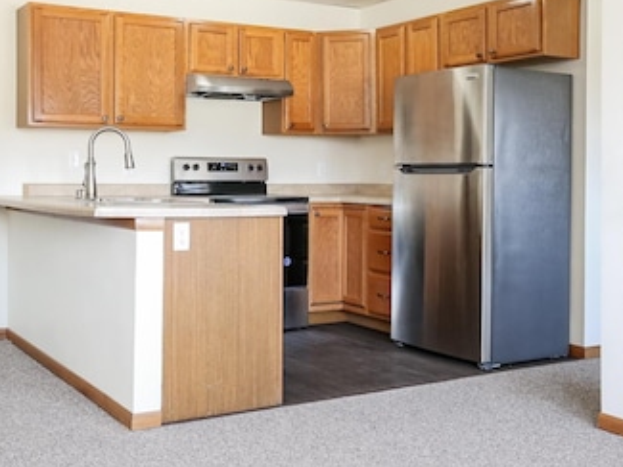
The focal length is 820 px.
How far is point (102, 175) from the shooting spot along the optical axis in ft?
18.2

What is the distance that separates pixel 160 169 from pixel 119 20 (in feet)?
3.67

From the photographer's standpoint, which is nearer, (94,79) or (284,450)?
(284,450)

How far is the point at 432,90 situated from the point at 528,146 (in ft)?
2.14

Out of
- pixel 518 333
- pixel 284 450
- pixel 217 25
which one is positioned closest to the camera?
pixel 284 450

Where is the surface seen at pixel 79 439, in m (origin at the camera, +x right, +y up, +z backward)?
(-0.95, -0.84, -3.32)

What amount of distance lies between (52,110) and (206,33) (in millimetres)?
1267

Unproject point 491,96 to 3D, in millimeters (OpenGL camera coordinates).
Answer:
(1011, 777, -4654)

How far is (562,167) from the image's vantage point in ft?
16.4

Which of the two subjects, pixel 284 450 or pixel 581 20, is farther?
pixel 581 20

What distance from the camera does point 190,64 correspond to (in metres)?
5.64

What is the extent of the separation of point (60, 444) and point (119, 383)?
1.34 feet

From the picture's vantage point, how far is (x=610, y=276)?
11.8 feet

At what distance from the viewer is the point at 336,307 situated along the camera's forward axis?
6.13 metres

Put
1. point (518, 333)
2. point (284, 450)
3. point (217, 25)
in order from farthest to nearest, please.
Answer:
point (217, 25), point (518, 333), point (284, 450)

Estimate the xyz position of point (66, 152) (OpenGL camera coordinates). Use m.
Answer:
(-1.67, 0.55, -5.42)

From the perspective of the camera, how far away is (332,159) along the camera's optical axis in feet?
22.0

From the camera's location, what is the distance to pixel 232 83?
224 inches

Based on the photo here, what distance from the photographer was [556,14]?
4.80 meters

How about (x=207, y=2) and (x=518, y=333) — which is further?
(x=207, y=2)

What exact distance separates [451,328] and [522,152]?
3.64 feet

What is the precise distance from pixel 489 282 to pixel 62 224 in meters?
2.40

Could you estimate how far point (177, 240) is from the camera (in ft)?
11.5
